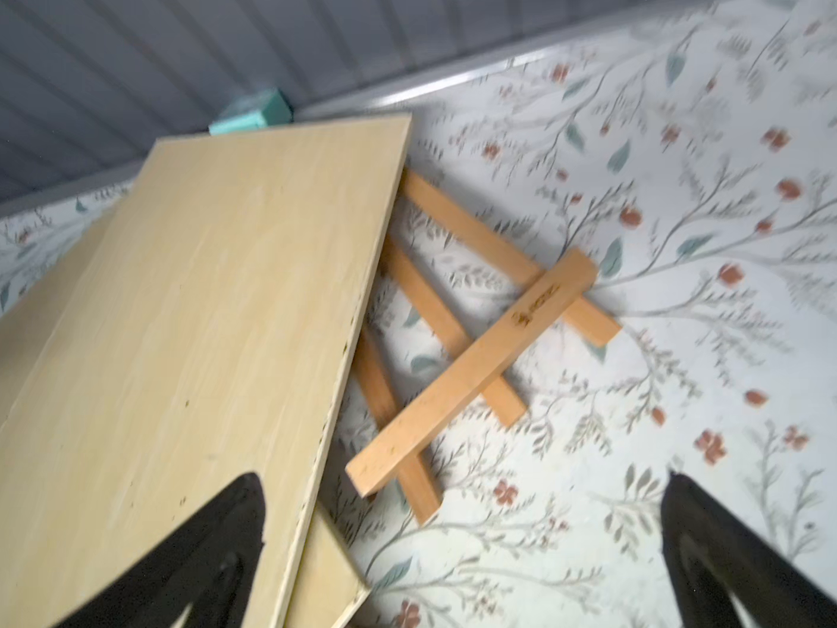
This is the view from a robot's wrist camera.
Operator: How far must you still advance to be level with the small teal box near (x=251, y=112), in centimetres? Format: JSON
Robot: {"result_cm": 35.3}
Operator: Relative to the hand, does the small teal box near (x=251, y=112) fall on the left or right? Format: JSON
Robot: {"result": "left"}
